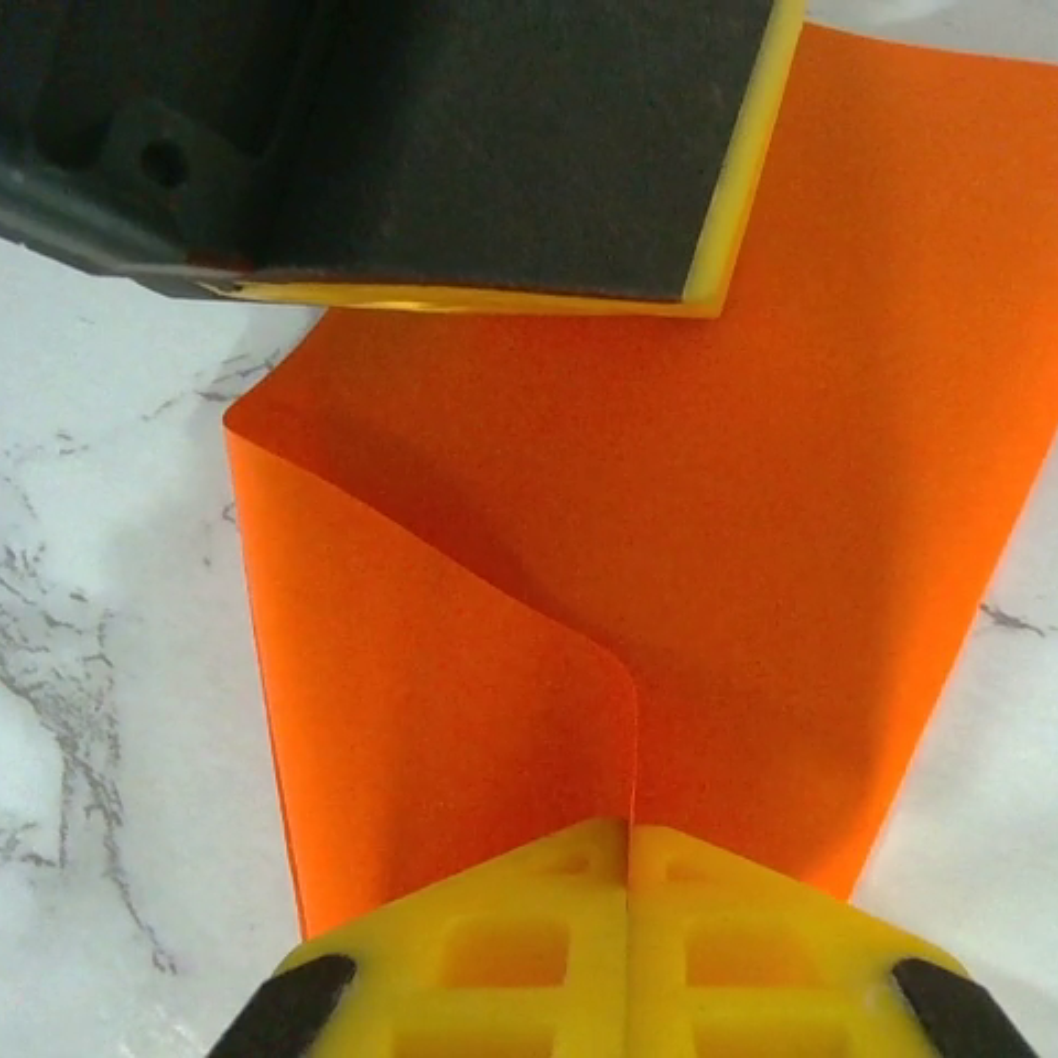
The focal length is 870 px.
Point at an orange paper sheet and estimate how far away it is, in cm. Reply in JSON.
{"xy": [655, 571], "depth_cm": 10.3}
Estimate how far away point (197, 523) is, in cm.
12.1
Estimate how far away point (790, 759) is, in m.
0.096
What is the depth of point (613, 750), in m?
0.098
